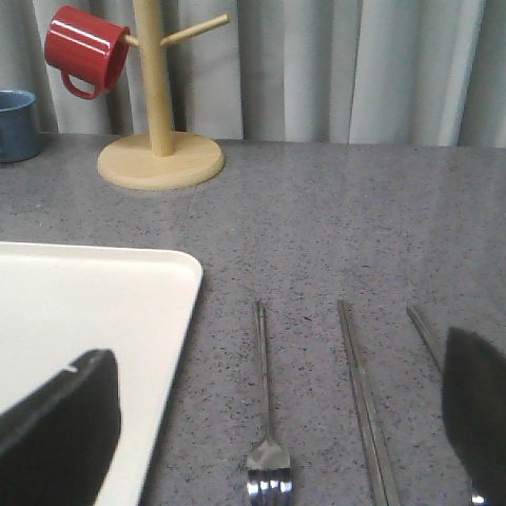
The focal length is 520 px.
### If the photo were rotated 180 degrees, which side of the fork @ (x=268, y=463) would the slim shiny metal utensil @ (x=382, y=484) be on, left or right? Format: JSON
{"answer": "left"}

### In a left-right mirrored copy of the photo, which side of the slim shiny metal utensil @ (x=382, y=484) is the fork @ (x=268, y=463) on, right or left? Format: JSON
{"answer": "right"}

